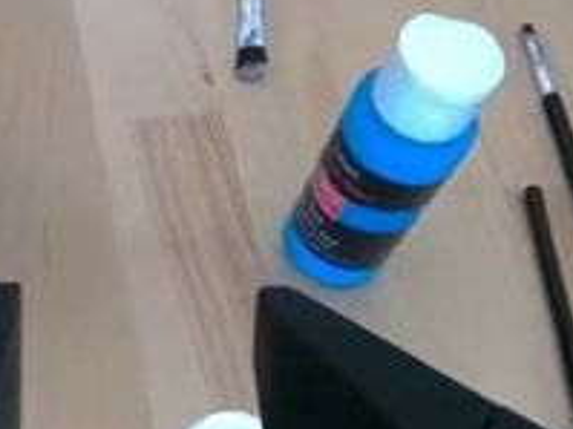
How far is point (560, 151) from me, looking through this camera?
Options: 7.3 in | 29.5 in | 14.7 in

14.7 in

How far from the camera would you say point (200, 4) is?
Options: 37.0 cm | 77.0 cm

37.0 cm

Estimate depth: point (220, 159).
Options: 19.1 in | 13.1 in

13.1 in

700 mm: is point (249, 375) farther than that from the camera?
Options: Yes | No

No

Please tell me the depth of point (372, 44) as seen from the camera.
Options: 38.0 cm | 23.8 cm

38.0 cm

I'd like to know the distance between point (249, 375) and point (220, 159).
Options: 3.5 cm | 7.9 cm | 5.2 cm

7.9 cm

